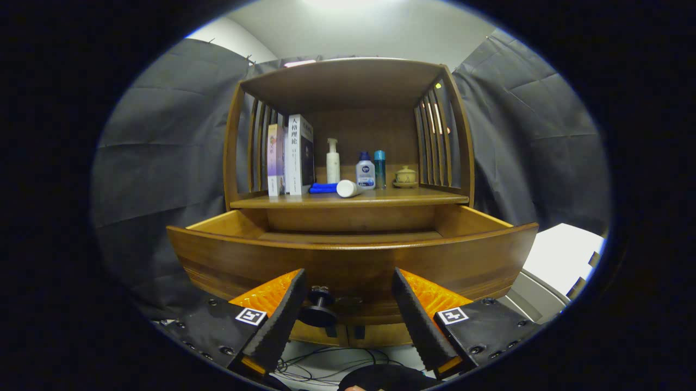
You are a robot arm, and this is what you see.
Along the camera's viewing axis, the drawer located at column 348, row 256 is 14.5 centimeters out.
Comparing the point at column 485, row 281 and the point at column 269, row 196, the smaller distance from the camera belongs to the point at column 485, row 281.
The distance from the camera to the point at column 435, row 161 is 48.3 centimeters.
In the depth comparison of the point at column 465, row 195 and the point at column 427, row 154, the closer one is the point at column 465, row 195.
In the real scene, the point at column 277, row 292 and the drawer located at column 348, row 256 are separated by 6.9 centimeters, point to point.
